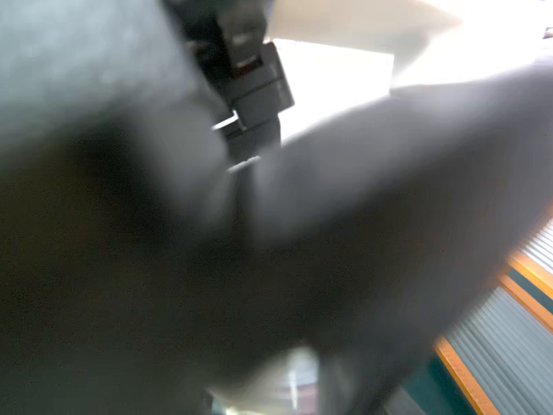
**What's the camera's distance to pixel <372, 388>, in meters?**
0.056 meters

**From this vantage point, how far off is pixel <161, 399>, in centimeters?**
4.6 centimeters

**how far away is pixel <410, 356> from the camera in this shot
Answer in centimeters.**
5.4 centimeters

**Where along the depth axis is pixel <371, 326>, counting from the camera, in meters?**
0.052 meters

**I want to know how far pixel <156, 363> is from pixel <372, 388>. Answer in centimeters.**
4.8 centimeters

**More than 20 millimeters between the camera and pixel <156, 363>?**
yep

